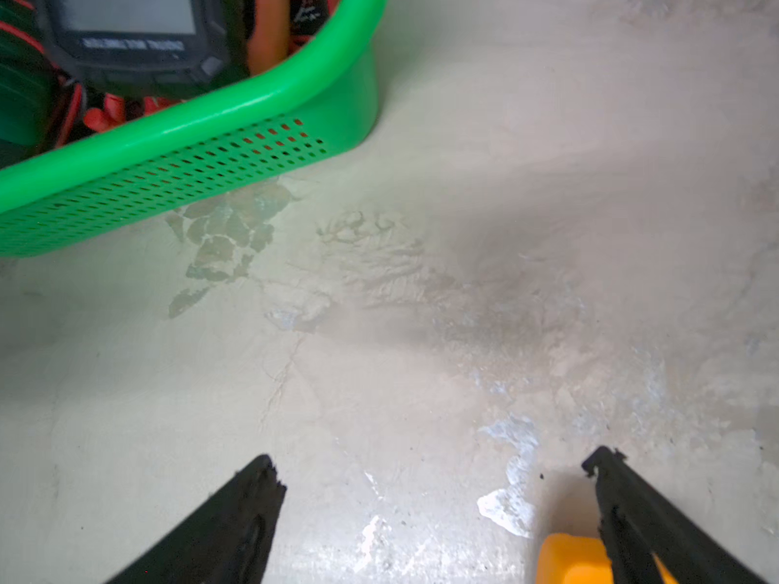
- range to the black multimeter: 0.13 meters
- the black multimeter sideways correction: Left by 0.12 meters
